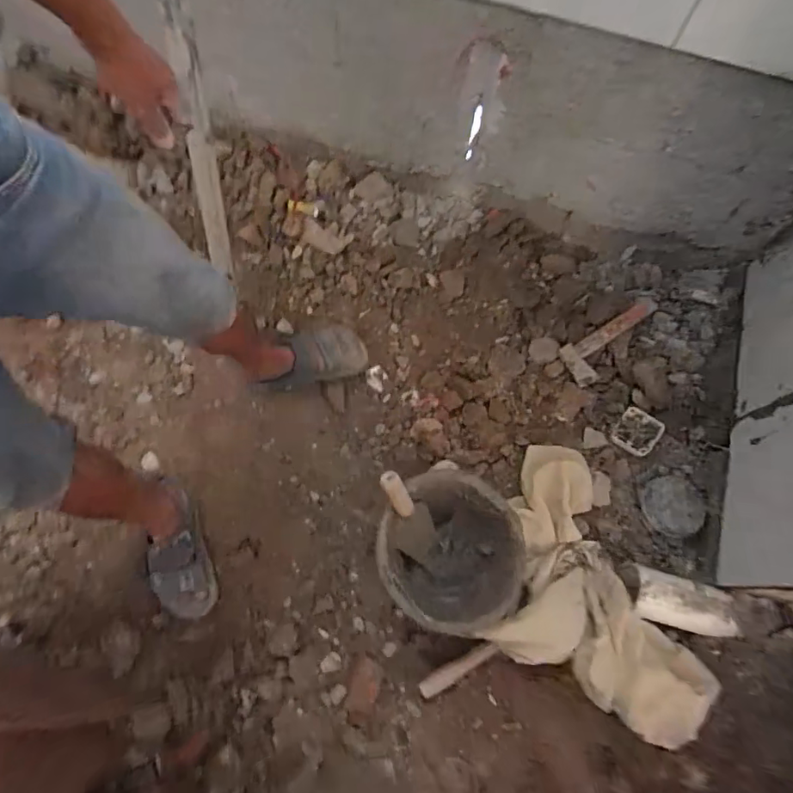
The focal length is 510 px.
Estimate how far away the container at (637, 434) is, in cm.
109.3
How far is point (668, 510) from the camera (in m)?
1.032
